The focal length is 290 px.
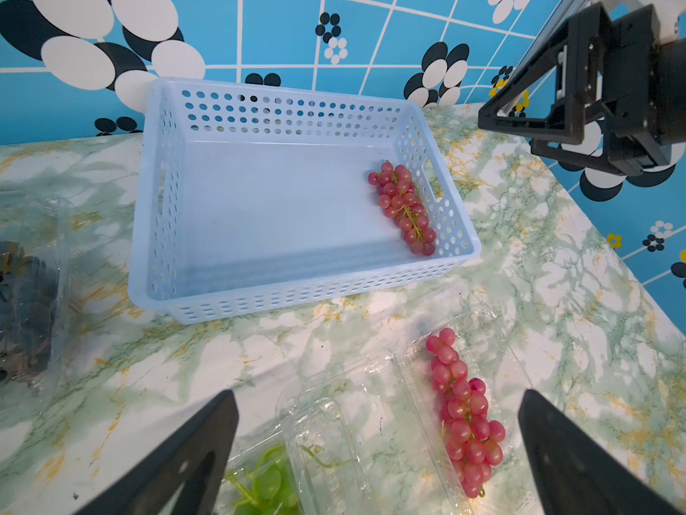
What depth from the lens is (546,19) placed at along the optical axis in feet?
1.756

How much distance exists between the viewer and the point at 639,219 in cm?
51.0

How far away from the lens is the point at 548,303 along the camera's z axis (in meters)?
0.417

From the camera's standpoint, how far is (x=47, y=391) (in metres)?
0.261

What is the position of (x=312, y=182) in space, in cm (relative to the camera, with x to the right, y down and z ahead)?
(-4.1, -10.3, 42.1)

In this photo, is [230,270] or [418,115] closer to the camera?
[230,270]

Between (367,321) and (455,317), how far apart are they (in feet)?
0.408

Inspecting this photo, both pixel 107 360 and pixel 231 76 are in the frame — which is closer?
pixel 107 360

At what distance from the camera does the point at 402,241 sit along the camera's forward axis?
41.0cm

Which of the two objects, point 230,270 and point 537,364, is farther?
point 537,364

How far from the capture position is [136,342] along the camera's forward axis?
0.298 metres

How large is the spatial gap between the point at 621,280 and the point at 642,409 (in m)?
0.208

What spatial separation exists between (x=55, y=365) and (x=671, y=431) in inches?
27.69

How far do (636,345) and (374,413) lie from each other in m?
0.447

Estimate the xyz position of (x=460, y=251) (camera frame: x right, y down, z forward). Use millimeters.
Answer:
(149, -7, 349)

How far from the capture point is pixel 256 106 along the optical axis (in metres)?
0.379

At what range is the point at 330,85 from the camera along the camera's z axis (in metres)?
0.479
